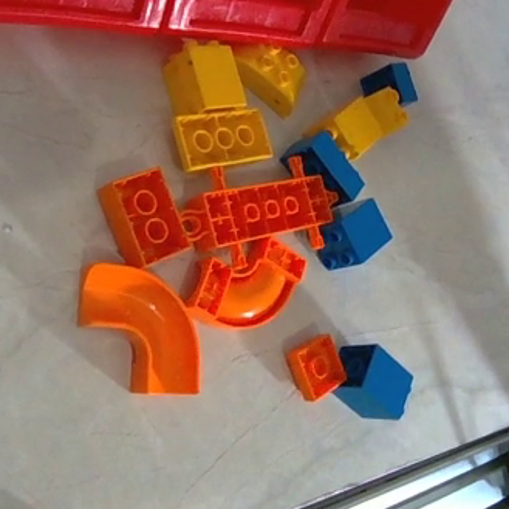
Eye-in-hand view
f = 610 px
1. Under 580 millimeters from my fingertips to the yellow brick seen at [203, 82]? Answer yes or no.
Yes
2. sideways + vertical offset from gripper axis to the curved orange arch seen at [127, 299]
Left by 39 millimeters and down by 104 millimeters
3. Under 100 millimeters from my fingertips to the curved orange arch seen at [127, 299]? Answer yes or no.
No
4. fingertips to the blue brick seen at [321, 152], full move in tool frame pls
Right by 76 millimeters, down by 62 millimeters and forward by 300 millimeters
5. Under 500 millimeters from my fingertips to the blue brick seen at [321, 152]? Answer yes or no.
Yes
